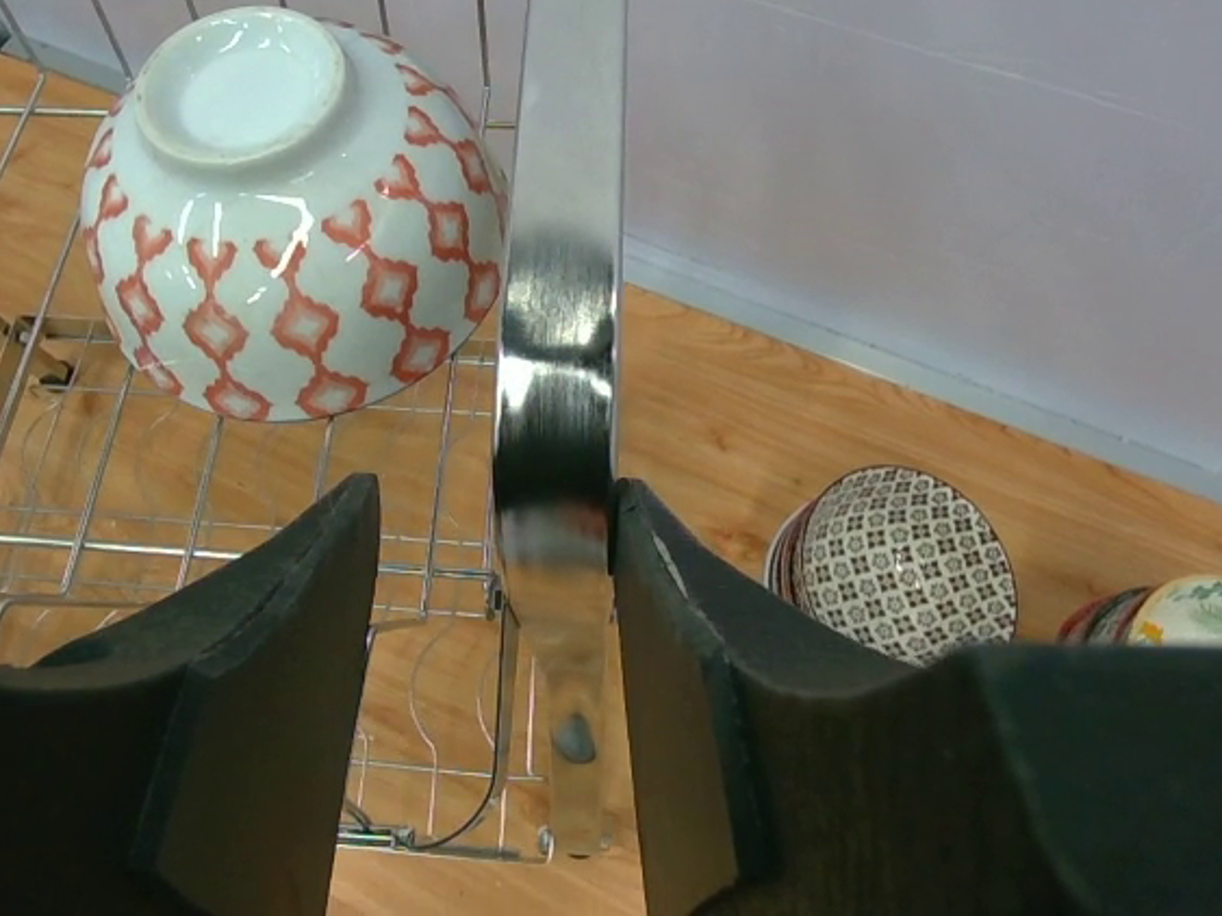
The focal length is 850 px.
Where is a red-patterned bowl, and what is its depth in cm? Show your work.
Location: (289, 224)
Edge pixels: (234, 9), (348, 410)
Apparent size = √((348 − 234)² + (410 − 9)²) = 417 px
True size ≈ 9.8 cm
Distance = focal length × true size / apparent size = 850 × 9.8 / 417 = 20.0 cm
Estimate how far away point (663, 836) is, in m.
0.09
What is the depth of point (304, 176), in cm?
18.3
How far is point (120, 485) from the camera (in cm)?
57.0
